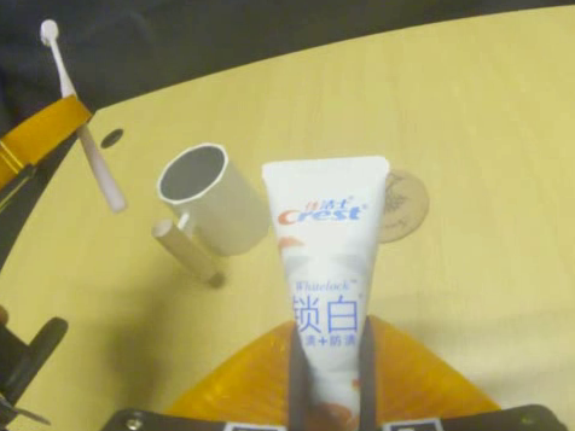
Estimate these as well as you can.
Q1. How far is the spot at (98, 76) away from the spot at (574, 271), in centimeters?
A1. 98.3 centimeters

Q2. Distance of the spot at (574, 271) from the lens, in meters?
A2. 0.256 meters

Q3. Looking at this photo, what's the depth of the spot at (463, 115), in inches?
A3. 16.2 inches

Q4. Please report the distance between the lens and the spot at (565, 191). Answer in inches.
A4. 11.8 inches

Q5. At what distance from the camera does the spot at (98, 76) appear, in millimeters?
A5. 803 millimeters

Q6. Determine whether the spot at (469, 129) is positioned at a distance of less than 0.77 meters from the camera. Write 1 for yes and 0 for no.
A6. 1

